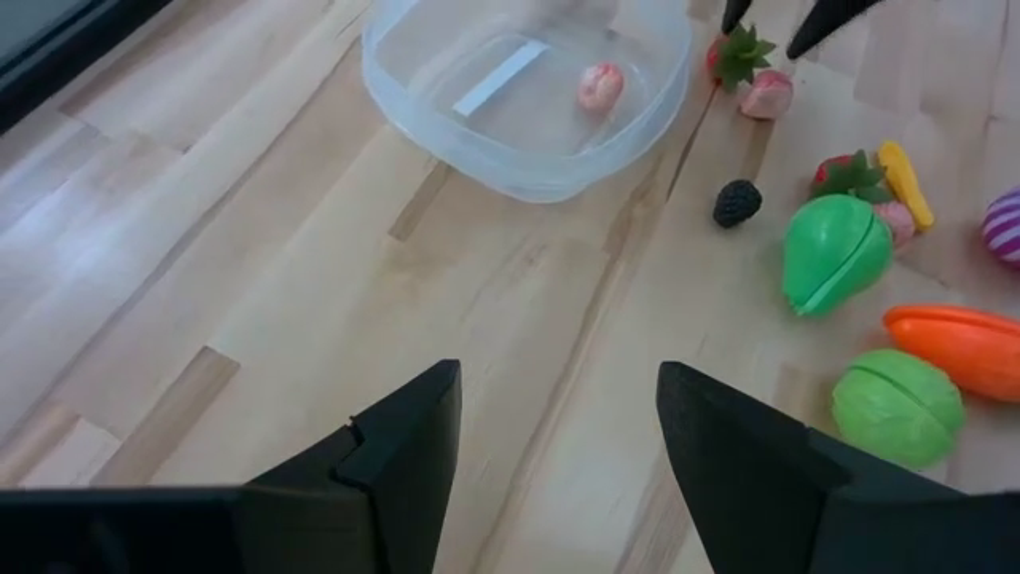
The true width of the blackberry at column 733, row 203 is 3 centimetres.
